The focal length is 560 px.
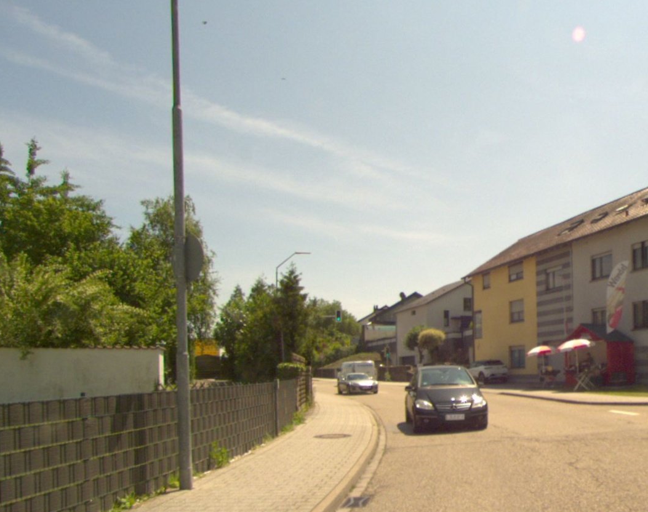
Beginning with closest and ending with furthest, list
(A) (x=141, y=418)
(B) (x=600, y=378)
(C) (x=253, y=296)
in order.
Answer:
(A) (x=141, y=418) < (B) (x=600, y=378) < (C) (x=253, y=296)

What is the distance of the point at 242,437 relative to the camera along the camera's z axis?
1013 cm

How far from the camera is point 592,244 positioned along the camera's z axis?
27.0m

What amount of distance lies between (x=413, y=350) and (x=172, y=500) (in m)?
55.9

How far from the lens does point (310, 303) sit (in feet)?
78.3

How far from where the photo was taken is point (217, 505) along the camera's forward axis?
22.8 ft

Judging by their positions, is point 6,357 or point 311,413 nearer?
point 6,357

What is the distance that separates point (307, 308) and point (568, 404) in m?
10.9

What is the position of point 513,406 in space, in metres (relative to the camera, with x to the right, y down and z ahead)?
(6.57, 5.20, 18.75)

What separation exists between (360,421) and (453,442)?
5769 mm

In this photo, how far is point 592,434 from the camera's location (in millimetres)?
10782

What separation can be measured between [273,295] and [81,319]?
10873 mm

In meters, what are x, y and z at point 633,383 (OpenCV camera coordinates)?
(13.65, 5.37, 22.22)

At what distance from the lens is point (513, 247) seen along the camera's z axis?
133 ft

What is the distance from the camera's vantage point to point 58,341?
54.8ft

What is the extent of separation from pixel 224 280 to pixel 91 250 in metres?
10.7

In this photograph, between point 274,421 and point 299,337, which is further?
point 299,337

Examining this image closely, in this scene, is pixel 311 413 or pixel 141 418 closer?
pixel 141 418

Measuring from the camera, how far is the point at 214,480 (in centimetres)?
846

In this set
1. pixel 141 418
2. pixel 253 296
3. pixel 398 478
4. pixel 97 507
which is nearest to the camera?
pixel 97 507

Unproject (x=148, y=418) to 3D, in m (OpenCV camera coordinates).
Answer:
(-1.94, 1.92, 7.33)

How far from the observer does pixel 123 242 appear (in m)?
26.0

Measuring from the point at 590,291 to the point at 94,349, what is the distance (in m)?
21.4
